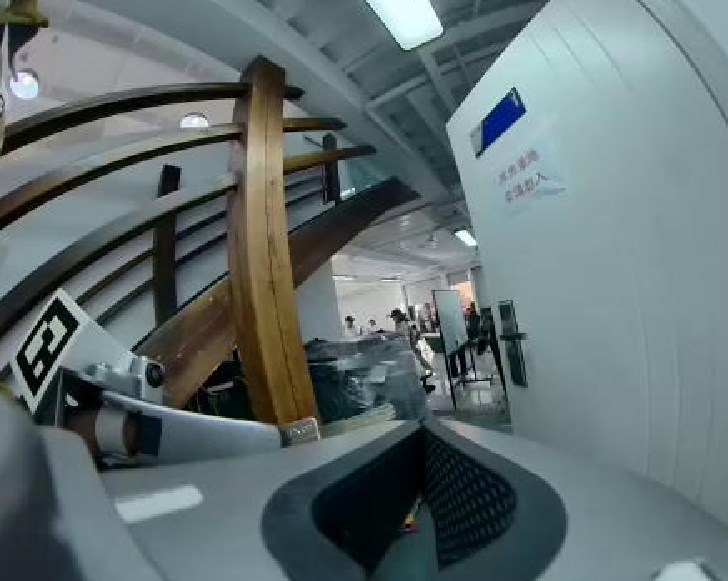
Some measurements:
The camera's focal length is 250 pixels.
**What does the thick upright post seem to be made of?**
The post seems to be made of brown wood.

**The lock near (512, 343) and the surface at (535, 298): which of them is farther from the lens?**
The lock near (512, 343).

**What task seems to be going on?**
The camera seems to be moving past or through an open white door near a staircase, but no specific task is clear.

**If you stretched a string from the lock near (512, 343) straight to the surface at (653, 265), how long would it be?**
55.8 centimeters.

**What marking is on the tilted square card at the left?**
A black and white square fiducial code

